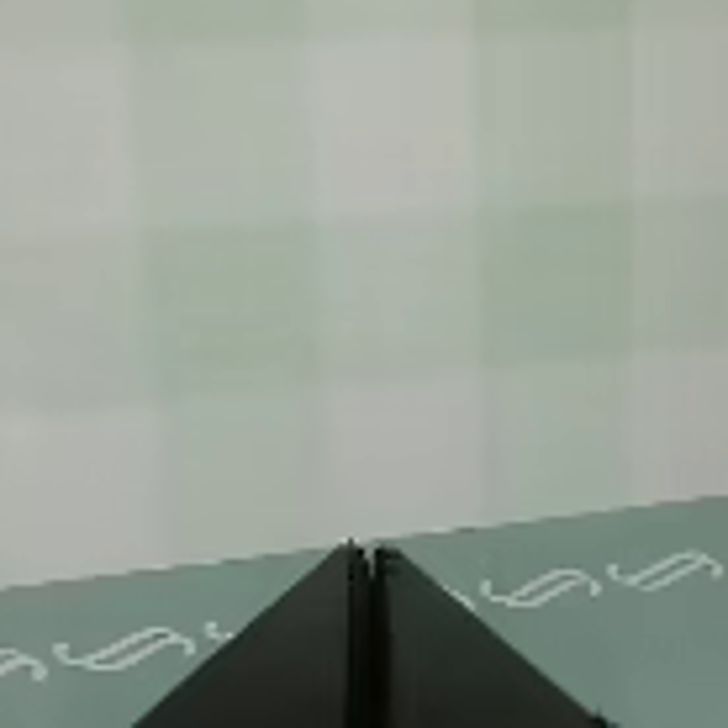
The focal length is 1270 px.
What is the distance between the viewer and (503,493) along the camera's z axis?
0.31 metres

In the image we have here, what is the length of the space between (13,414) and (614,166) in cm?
15.0

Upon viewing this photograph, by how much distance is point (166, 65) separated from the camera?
272 millimetres

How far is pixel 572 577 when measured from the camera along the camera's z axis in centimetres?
32.3

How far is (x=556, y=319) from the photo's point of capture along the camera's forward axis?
30.6 cm

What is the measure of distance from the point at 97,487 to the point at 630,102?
15.3 cm

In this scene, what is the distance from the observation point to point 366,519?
306 millimetres

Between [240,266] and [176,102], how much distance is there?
38 mm

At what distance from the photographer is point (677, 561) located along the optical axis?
329 millimetres

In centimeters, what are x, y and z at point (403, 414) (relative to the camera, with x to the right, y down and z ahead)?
(0.9, 1.2, 30.2)

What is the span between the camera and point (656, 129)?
0.988 ft

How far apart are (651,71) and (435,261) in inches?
2.67

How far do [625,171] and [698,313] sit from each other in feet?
0.14

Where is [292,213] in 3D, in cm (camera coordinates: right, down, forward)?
(-1.6, -3.4, 28.6)

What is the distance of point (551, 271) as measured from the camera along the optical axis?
30.3cm

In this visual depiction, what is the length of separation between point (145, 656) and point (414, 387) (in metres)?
0.09

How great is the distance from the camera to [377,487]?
30.5 centimetres

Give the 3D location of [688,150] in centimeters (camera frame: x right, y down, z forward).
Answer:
(7.8, -5.1, 30.4)
